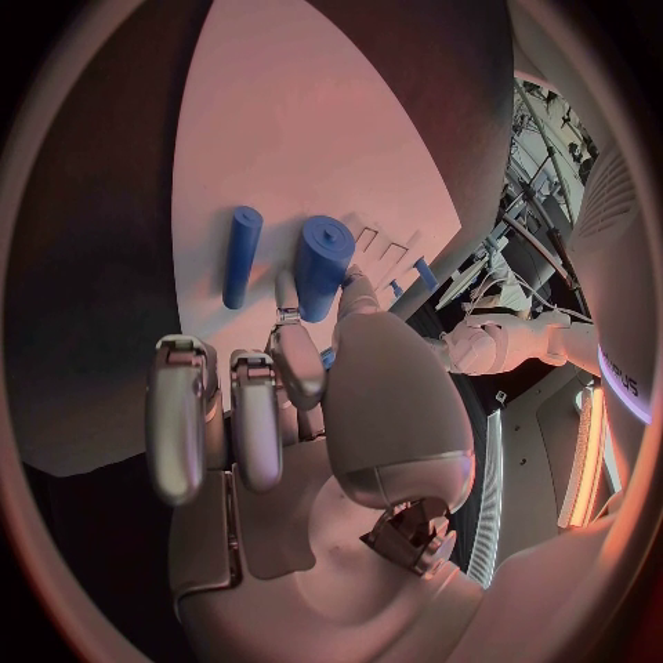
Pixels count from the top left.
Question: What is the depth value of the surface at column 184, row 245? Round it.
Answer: around 7 centimeters

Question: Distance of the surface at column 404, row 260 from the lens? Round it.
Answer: around 21 centimeters

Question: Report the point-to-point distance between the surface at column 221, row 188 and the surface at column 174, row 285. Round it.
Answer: around 5 centimeters

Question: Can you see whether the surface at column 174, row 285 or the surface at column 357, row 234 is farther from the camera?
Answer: the surface at column 357, row 234

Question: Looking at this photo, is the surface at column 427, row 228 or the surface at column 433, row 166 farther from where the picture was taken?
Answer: the surface at column 427, row 228

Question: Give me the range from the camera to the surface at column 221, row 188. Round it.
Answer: around 7 centimeters

